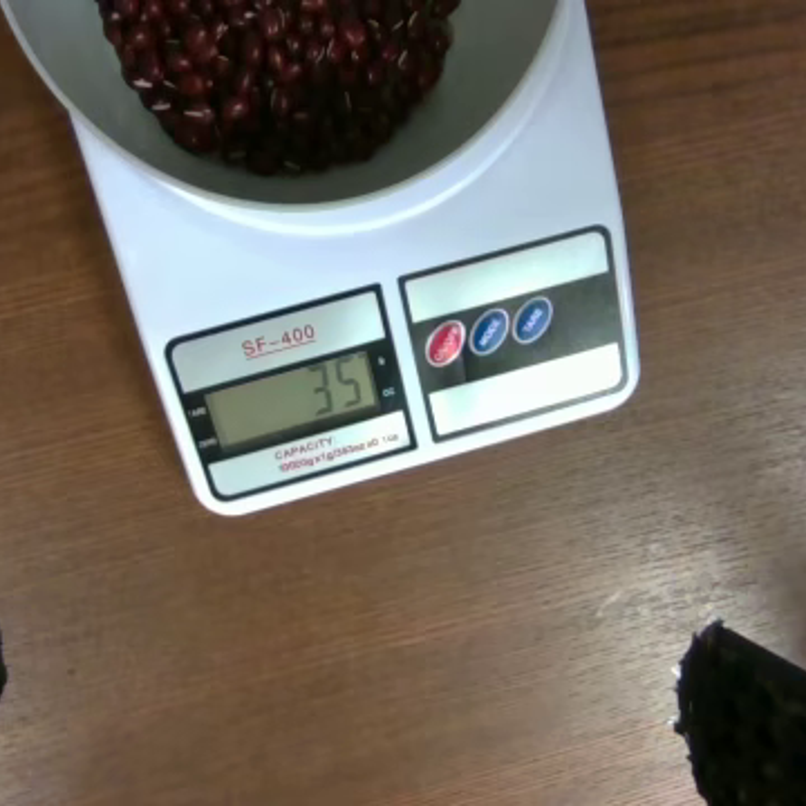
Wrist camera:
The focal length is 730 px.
The move from the display seen at (316, 392) to the scale seen at (386, 332) in camera left/right, up/down and forward/back is 2.2 centimetres to the right, 1.9 centimetres up and 0.3 centimetres back.
In the frame, the red button relative to the display is on the right.
